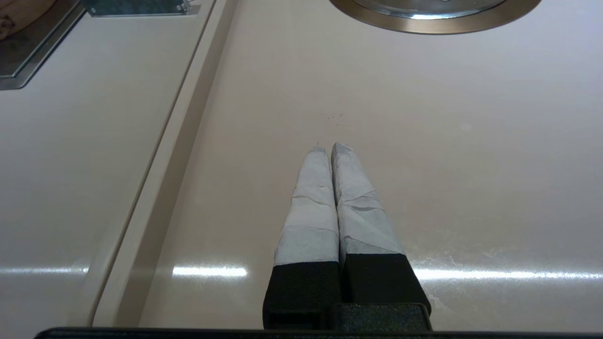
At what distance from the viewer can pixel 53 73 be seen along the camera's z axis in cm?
42.6

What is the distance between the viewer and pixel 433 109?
0.310 metres

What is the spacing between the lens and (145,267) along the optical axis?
235mm

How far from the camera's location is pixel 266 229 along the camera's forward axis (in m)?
0.254

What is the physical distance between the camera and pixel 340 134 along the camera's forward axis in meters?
0.303

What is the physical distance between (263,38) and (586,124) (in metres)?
0.373

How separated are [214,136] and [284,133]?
0.245ft

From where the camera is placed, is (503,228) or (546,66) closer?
(503,228)

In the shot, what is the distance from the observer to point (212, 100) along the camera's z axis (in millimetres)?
355

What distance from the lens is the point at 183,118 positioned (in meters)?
0.309

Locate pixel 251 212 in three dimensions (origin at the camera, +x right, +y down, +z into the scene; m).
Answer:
(-0.044, 0.033, 0.265)

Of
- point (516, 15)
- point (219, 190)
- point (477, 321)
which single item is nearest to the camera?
point (477, 321)

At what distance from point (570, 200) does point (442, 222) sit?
0.103 meters

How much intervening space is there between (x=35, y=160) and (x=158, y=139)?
15.4 cm

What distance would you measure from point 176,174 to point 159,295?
0.108 m

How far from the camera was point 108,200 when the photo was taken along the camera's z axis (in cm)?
28.3

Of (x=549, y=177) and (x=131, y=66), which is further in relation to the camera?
(x=131, y=66)

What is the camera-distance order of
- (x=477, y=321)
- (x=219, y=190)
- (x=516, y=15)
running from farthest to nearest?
(x=516, y=15) → (x=219, y=190) → (x=477, y=321)

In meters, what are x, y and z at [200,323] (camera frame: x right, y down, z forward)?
(-0.073, 0.107, 0.217)

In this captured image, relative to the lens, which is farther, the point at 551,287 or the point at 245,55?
the point at 245,55

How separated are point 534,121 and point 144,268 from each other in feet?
1.202

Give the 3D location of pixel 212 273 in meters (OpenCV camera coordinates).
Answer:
(-0.070, 0.078, 0.238)

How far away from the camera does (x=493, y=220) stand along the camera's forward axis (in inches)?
9.31
